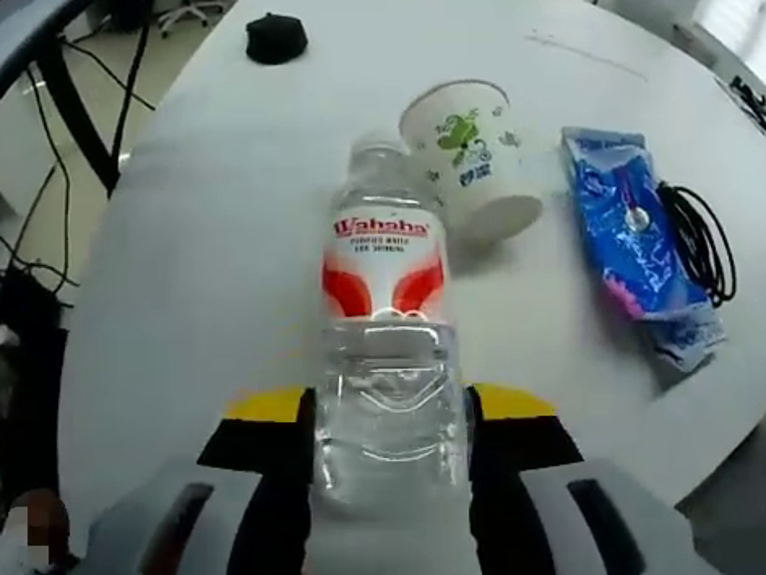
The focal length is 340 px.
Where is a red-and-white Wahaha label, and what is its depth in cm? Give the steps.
Location: (387, 252)
Edge pixels: (323, 264), (445, 264)
Size in pixels = 445 - 323 = 122 px
Actual size ≈ 4.6 cm
Depth = focal length · actual size / size in pixels = 340 · 4.6 / 122 = 12.8 cm
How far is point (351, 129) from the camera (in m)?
0.249
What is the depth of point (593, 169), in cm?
22.1
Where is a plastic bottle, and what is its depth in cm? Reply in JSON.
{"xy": [390, 447], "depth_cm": 8.7}
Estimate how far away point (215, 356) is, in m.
0.150
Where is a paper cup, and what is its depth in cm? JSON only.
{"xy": [460, 134], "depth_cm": 17.1}
